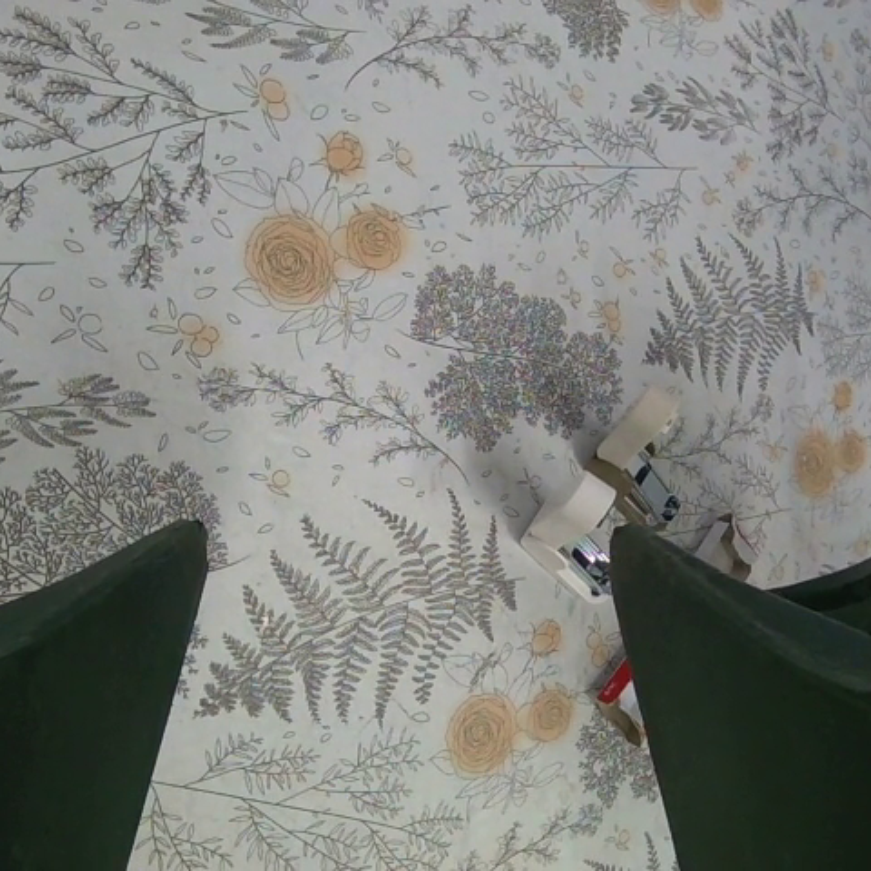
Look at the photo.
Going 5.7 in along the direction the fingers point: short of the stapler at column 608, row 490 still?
no
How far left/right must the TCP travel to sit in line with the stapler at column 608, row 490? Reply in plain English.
Roughly 3.2 in to the right.
